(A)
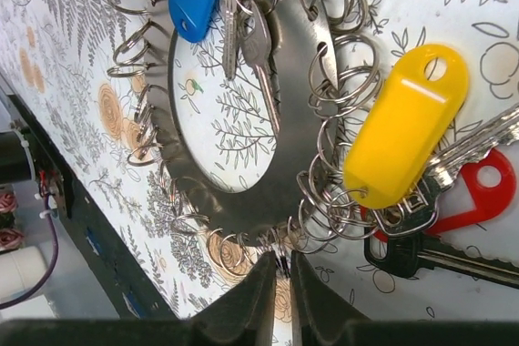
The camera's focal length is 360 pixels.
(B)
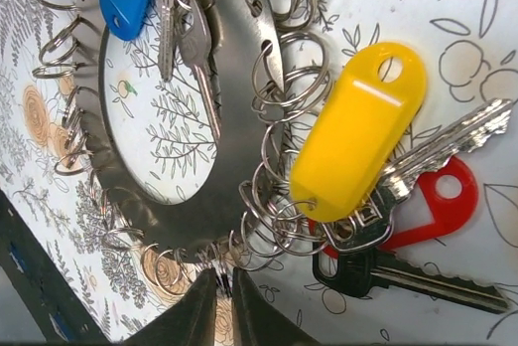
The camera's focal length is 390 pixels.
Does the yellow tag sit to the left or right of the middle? right
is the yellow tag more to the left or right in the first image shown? right
